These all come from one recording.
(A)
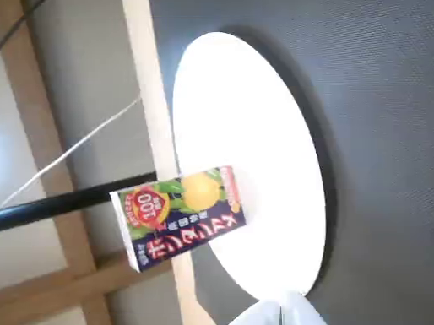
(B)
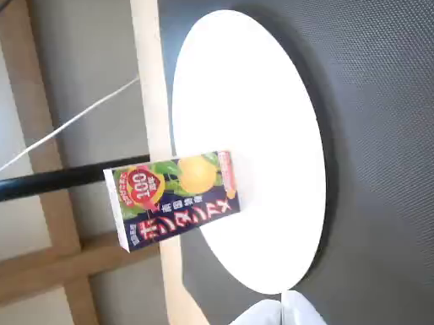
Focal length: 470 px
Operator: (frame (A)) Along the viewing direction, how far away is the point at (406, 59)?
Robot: Roughly 13.8 centimeters.
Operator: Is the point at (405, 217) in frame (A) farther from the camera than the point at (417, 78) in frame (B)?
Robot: Yes.
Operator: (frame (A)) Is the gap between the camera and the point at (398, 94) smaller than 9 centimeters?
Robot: No.
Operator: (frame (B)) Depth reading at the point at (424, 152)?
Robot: Roughly 13.8 centimeters.
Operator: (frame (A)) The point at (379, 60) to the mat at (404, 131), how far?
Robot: Roughly 2.6 centimeters.
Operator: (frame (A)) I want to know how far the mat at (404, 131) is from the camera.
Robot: Roughly 14.8 centimeters.
